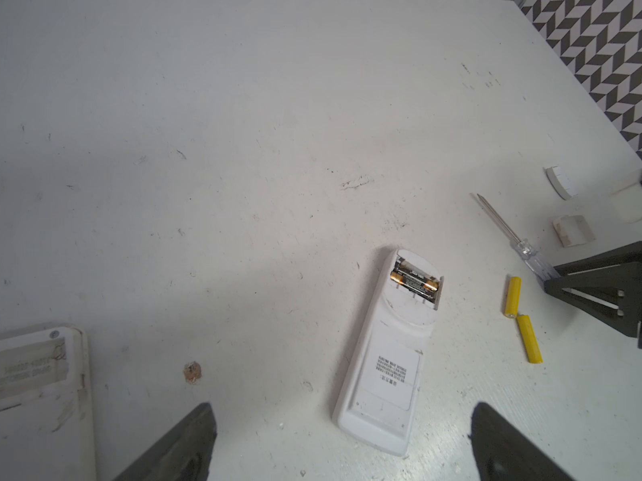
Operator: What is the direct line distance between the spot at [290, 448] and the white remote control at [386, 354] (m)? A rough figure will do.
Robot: 0.09 m
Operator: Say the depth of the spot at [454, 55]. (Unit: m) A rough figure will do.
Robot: 0.44 m
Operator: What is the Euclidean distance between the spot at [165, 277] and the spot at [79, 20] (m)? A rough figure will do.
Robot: 0.25 m
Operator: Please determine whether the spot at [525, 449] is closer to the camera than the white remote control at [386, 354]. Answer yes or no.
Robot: yes
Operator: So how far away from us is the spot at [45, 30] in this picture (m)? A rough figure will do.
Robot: 0.26 m
